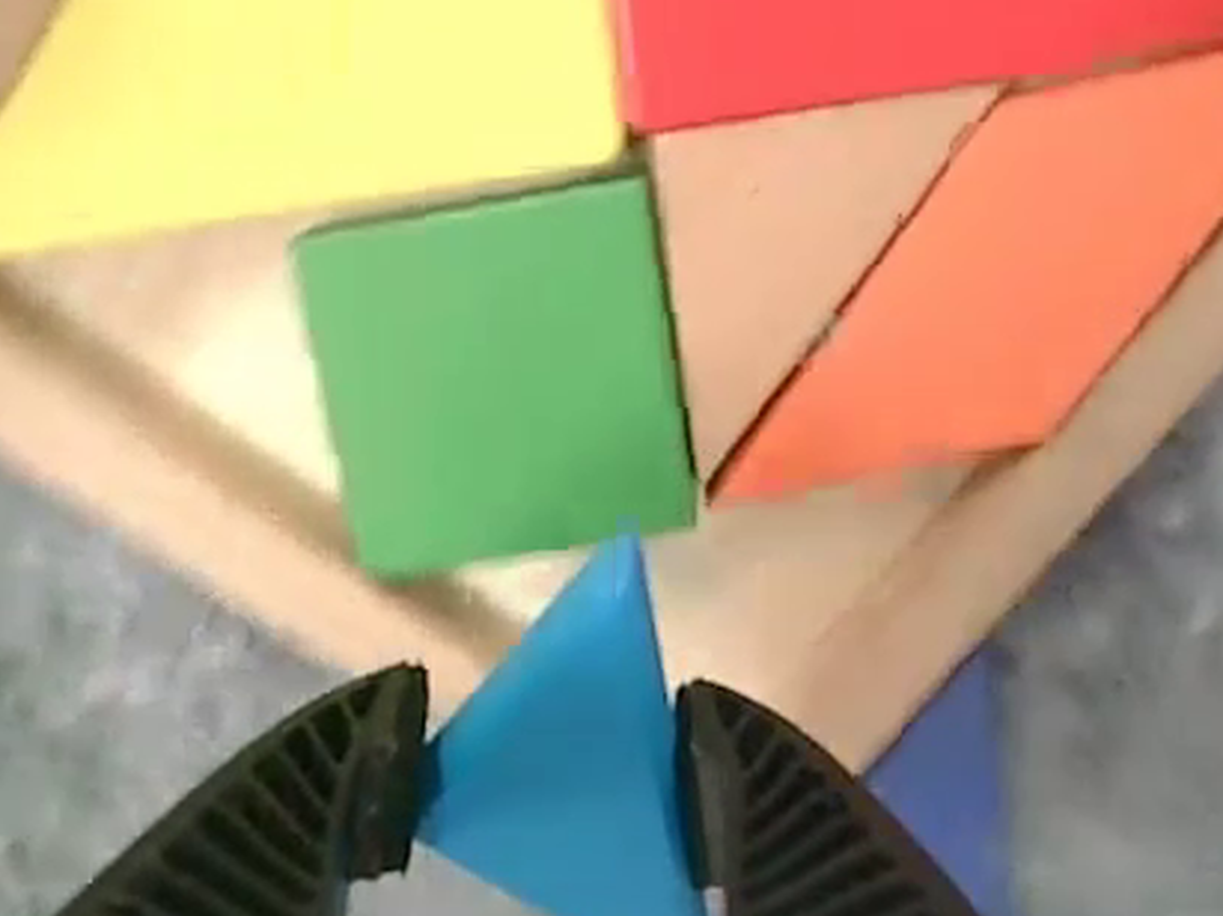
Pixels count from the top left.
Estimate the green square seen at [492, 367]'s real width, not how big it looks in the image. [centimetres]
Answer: I'd estimate 3.6 cm.
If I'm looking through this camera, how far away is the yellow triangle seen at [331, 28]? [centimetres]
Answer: That's 12.6 cm.
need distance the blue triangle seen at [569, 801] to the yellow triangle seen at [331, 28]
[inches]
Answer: ~2.9 in
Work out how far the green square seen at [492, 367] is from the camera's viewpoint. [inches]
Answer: 5.3 in.
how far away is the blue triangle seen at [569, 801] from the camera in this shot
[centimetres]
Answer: Around 11.4 cm.
